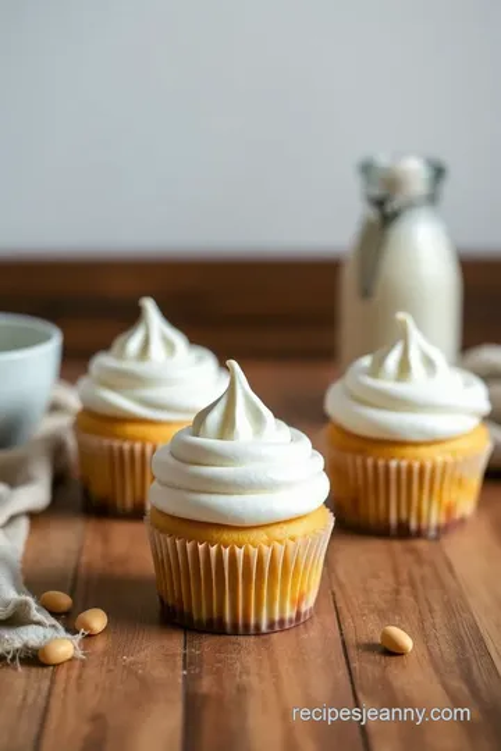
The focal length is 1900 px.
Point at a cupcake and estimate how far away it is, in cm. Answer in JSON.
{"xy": [238, 519], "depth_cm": 67.4}
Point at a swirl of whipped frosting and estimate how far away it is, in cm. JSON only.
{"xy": [238, 465], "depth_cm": 68.1}
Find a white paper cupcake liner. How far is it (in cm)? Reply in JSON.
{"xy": [238, 582], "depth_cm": 67.9}
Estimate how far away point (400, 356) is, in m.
0.788
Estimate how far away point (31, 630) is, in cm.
66.7
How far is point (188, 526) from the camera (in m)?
0.683
